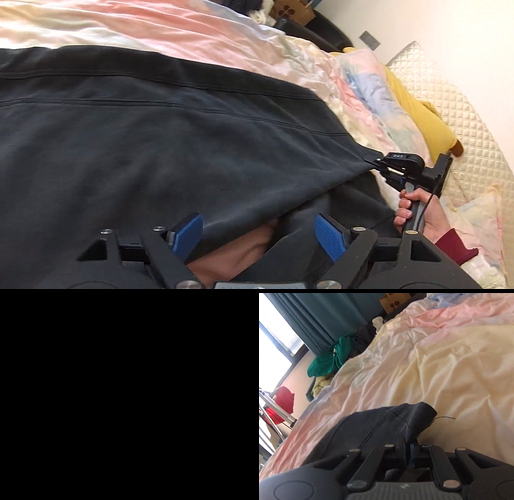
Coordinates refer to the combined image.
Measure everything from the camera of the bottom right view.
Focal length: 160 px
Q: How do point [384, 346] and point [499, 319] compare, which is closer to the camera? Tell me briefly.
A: That's point [499, 319].
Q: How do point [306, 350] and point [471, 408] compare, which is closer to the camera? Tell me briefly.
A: That's point [471, 408].
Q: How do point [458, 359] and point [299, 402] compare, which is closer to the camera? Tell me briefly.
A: That's point [458, 359].
